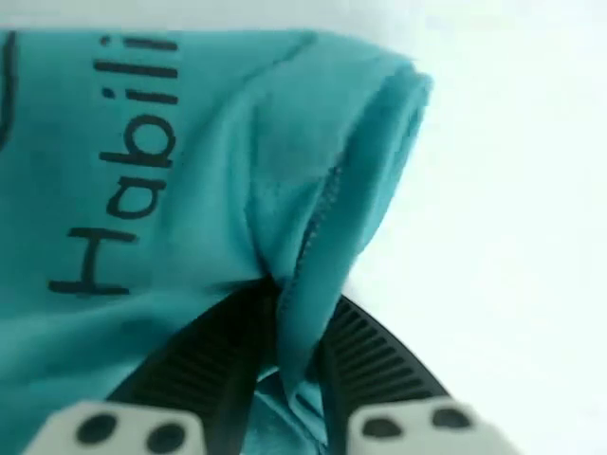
Distance from camera to point x=232, y=239: does it exceed 170 mm?
Answer: no
which one is more distant point x=301, y=52 or point x=500, y=361
Answer: point x=500, y=361
does the camera sit more than 90 mm from the teal shirt at pixel x=191, y=190
Answer: yes
I'd like the distance from the camera to point x=499, y=397.
Answer: 158 mm
From where the camera is, is point x=377, y=140 the more distant one compared to point x=469, y=348?
Answer: no
does the camera sit more than 200 mm from point x=467, y=216
Answer: no
How much distance lies between point x=467, y=216 and the teal shirt at pixel x=191, y=190, point to point?
Answer: 82 mm
